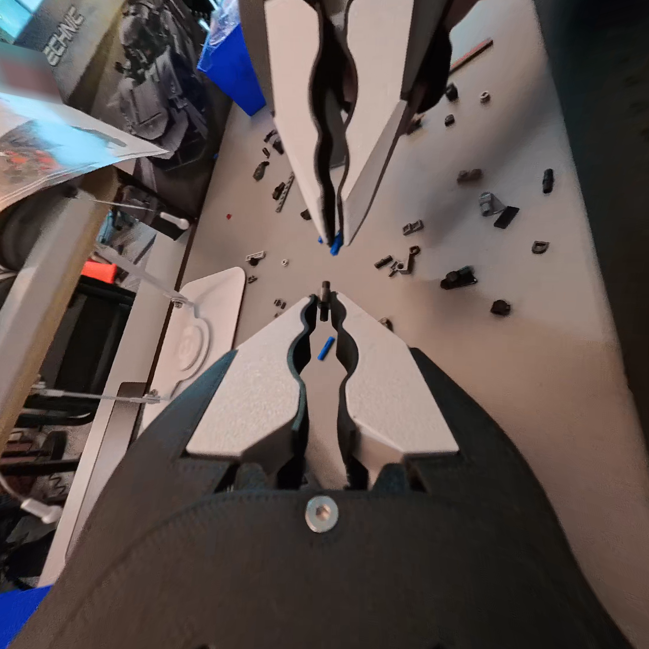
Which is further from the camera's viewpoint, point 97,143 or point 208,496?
point 97,143

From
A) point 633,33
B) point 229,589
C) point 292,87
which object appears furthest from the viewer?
point 633,33

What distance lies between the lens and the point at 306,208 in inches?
12.80

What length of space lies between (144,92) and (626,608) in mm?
734

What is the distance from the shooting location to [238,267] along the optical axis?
372 millimetres

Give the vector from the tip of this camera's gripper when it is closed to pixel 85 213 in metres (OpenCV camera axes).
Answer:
(-0.217, -0.085, 0.094)

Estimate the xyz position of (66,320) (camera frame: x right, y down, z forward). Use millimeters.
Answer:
(-973, -13, 1027)

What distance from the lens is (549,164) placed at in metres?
0.192

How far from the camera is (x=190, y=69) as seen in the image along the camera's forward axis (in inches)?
20.34

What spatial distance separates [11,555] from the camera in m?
1.245

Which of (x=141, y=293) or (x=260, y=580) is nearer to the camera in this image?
(x=260, y=580)

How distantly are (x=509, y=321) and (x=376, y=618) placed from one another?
18.3 centimetres

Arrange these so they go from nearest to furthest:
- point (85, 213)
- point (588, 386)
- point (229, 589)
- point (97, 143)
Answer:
point (229, 589)
point (588, 386)
point (85, 213)
point (97, 143)

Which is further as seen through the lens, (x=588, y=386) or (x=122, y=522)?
(x=588, y=386)

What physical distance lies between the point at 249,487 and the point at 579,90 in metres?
0.294

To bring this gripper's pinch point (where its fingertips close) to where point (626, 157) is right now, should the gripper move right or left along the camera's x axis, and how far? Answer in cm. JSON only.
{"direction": "right", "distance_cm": 16.9}

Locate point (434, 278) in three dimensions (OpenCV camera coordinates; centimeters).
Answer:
(8.7, -3.7, 21.5)

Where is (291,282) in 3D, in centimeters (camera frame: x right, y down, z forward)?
(-3.7, -4.7, 30.7)

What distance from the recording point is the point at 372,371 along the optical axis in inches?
3.36

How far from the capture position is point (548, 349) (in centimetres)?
16.1

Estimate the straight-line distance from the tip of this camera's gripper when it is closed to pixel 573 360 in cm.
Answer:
14.4

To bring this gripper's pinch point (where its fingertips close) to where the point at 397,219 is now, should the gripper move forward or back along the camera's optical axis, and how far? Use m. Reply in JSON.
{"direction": "forward", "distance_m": 0.101}

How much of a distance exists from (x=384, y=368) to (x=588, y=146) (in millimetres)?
211

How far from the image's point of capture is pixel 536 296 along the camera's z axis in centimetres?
17.2

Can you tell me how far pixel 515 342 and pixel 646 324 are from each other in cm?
5.4

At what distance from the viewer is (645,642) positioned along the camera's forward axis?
11.3cm

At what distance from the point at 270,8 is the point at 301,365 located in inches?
5.96
